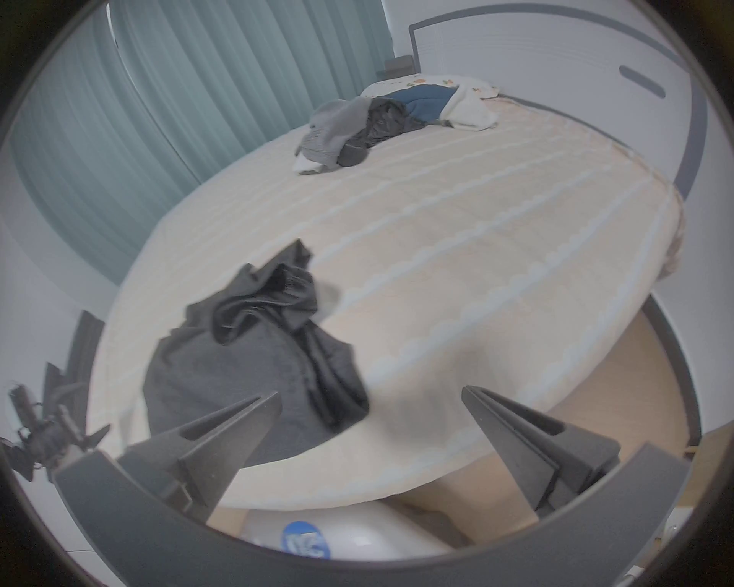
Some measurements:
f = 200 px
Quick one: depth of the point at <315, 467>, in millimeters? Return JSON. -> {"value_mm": 121}
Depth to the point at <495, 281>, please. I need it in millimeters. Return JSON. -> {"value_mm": 159}
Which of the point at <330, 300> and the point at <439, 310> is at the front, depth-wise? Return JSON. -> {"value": "point at <439, 310>"}
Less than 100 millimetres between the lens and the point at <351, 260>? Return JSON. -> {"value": false}
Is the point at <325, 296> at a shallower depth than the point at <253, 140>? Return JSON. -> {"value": true}
